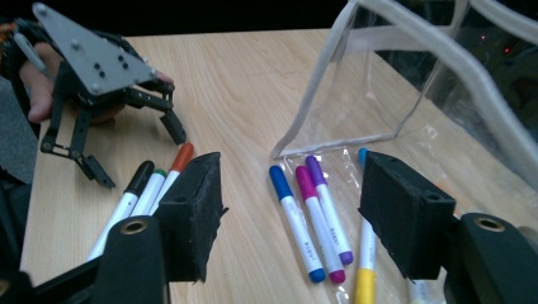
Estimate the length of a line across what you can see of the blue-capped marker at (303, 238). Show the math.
Physical size ≈ 13.1 cm
Opposite edges: (275, 166), (320, 282)
Size in the image = √((320 − 275)² + (282 − 166)²) = 124 px
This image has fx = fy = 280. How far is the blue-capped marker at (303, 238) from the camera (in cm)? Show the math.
Depth = focal length × physical size ÷ size in the image = 280 × 13.1 ÷ 124 = 29.6 cm
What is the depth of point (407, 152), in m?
0.40
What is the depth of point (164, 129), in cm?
35.9
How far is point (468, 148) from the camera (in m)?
0.43
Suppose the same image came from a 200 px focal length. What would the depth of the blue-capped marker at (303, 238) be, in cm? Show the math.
Depth = focal length × physical size ÷ size in the image = 200 × 13.1 ÷ 124 = 21.1 cm
